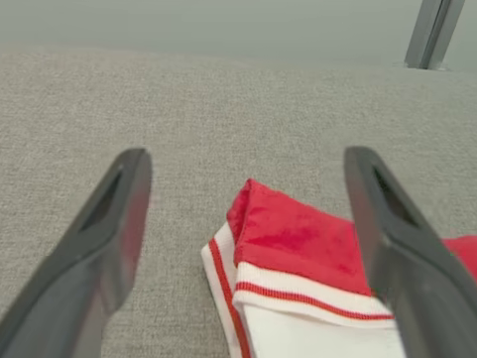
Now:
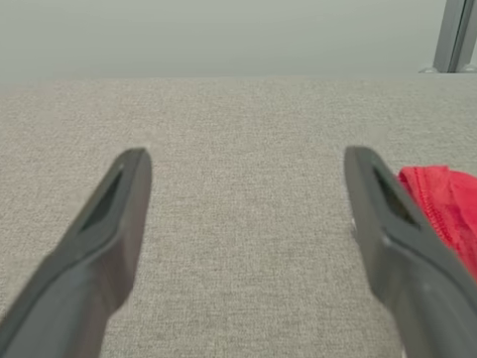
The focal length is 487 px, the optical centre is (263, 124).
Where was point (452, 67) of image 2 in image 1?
[426, 60]
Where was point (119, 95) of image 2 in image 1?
[38, 64]
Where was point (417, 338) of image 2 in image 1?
on the gripper
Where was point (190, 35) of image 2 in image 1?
[142, 5]
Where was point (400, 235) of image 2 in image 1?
on the gripper
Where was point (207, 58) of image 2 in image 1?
[159, 33]
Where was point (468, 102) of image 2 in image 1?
[452, 104]
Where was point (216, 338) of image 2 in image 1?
out of view
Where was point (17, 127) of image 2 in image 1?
out of view
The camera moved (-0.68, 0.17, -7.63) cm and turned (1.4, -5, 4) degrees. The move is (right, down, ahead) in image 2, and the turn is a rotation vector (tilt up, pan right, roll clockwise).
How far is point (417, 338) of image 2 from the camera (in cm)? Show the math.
In image 1: it moves with the camera, so can't triangulate
Depth ~ 7.0 cm
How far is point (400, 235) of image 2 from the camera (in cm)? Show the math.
In image 1: it moves with the camera, so can't triangulate
Depth ~ 7.9 cm
